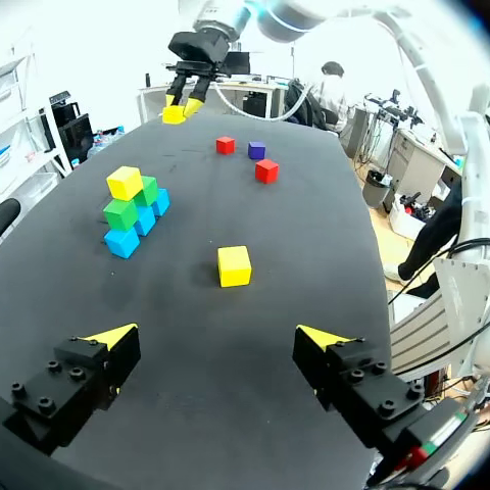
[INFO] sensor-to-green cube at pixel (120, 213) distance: 22.7cm
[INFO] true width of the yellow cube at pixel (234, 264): 3.1cm
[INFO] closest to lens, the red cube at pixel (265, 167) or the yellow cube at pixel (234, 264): the yellow cube
